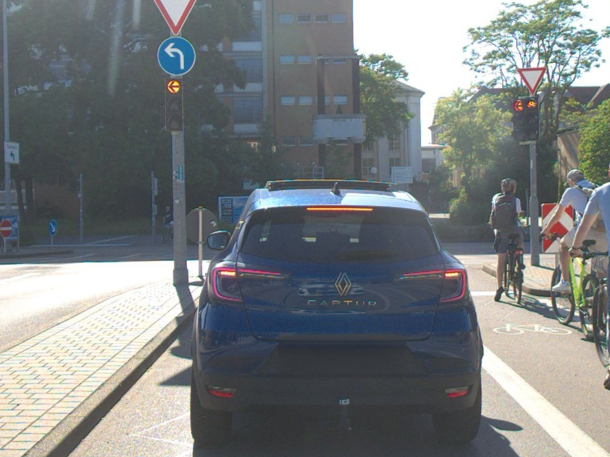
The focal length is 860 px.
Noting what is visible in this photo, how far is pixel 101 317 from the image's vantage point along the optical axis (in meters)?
10.1

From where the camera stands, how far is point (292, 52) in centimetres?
7909

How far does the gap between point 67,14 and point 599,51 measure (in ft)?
142

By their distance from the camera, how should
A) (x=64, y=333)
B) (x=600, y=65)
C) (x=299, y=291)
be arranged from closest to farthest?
(x=299, y=291), (x=64, y=333), (x=600, y=65)

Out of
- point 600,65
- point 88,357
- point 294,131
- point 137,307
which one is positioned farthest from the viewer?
point 294,131

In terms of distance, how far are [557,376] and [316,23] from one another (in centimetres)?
7422

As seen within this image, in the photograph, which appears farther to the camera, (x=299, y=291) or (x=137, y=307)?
(x=137, y=307)

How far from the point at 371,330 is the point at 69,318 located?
608 cm

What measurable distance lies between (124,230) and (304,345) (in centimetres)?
4750

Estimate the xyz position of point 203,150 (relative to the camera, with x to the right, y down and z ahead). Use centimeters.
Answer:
(-741, -548, 6335)

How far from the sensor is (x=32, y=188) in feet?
185

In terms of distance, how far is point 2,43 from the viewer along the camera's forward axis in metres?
49.8

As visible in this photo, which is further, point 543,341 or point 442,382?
point 543,341

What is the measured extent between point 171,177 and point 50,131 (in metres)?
7.67

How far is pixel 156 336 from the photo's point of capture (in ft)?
28.5

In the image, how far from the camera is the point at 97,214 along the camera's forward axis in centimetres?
6379

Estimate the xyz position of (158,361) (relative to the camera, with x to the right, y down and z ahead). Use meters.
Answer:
(-1.33, 1.15, 7.89)

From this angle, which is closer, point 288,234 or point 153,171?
point 288,234

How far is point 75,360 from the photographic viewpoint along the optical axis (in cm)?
753

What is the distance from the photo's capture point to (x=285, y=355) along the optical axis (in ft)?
16.0

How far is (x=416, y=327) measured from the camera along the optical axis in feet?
15.9

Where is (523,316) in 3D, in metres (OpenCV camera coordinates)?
(2.79, 1.08, 10.98)

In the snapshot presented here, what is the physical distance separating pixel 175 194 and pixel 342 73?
30764 millimetres
